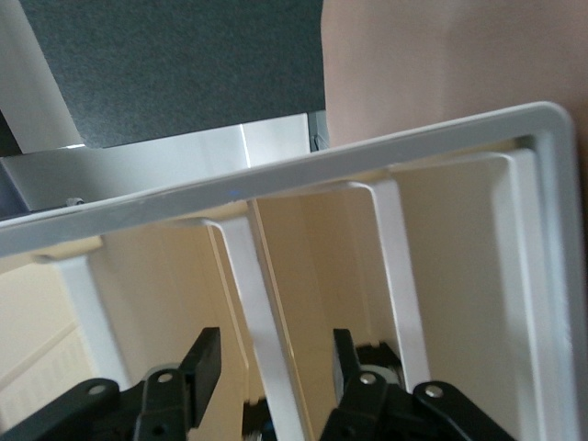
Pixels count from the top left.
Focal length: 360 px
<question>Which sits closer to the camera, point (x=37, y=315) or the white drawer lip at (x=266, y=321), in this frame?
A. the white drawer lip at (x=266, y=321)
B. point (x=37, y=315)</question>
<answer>A.</answer>
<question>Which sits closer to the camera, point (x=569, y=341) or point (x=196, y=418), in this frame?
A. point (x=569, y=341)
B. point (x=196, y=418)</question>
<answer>B.</answer>
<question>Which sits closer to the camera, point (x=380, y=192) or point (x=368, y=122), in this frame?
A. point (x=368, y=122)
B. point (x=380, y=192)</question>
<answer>B.</answer>
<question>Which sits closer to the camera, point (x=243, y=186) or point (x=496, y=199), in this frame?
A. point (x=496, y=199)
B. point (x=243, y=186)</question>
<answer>B.</answer>
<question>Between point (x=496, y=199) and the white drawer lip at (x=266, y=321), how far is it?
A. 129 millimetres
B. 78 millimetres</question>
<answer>A.</answer>
